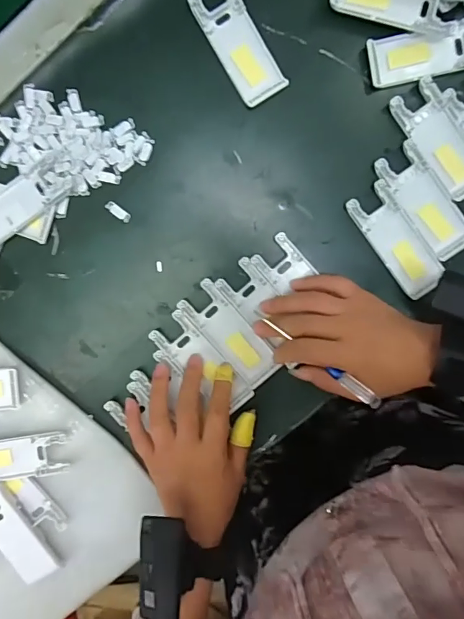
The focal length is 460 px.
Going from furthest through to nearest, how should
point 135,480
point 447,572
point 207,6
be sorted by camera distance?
point 135,480, point 207,6, point 447,572

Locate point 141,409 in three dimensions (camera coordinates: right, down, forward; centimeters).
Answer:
(-8.6, 9.3, 42.8)

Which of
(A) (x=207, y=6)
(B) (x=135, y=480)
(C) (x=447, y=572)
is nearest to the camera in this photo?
(C) (x=447, y=572)

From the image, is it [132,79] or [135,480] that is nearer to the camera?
[132,79]

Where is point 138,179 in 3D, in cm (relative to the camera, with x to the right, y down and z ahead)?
(-8.6, -12.0, 40.9)

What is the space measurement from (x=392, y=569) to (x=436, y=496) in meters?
0.10

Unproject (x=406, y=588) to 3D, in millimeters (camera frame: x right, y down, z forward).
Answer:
(92, 148, 256)

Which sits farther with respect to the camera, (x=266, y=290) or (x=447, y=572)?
(x=266, y=290)

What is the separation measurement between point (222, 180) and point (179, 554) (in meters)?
0.31

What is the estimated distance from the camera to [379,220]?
41.7 centimetres

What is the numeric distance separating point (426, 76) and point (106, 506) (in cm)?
49.0

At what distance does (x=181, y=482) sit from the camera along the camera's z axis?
15.70 inches

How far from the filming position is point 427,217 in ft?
1.36

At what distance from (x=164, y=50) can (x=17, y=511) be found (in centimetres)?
44.6

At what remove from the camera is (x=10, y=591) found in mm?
435

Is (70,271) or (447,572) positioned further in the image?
(70,271)

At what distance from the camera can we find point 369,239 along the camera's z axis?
421 millimetres

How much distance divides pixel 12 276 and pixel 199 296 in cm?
17.9

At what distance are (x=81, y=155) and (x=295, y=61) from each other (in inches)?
8.14

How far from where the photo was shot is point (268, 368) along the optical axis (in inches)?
16.84

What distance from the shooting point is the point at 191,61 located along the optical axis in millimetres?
393

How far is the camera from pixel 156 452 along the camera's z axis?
1.345 ft

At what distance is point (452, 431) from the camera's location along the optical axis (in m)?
0.46
